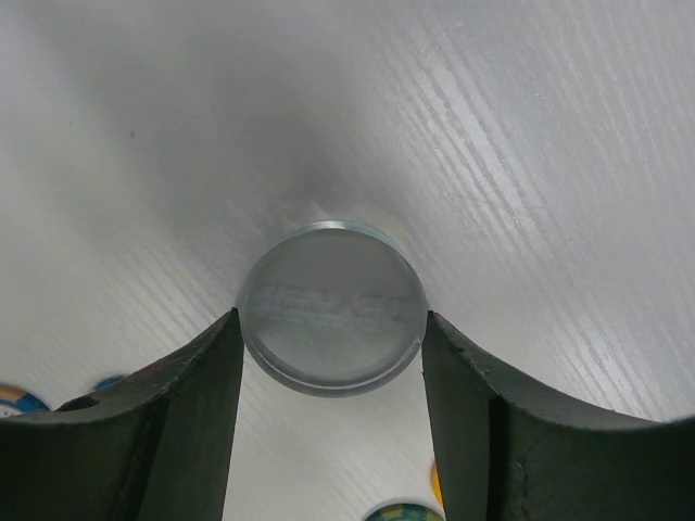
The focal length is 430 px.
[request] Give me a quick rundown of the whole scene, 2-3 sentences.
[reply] Two dark gripper fingers reach in from the bottom corners, with a round grey disc between their tips. Below is a pale surface with a streaky wood-like grain and some glare. Bits of a few colourful objects show along the bottom and lower left.
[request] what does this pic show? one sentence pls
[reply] A gripper's two dark fingers are on either side of a plain grey disc above a light, grained surface.
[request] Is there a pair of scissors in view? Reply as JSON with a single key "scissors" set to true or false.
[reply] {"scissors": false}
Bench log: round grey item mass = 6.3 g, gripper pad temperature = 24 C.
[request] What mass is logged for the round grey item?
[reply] The round grey item's logged mass is 6.3 g.
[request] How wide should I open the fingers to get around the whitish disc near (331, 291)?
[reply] 63 mm
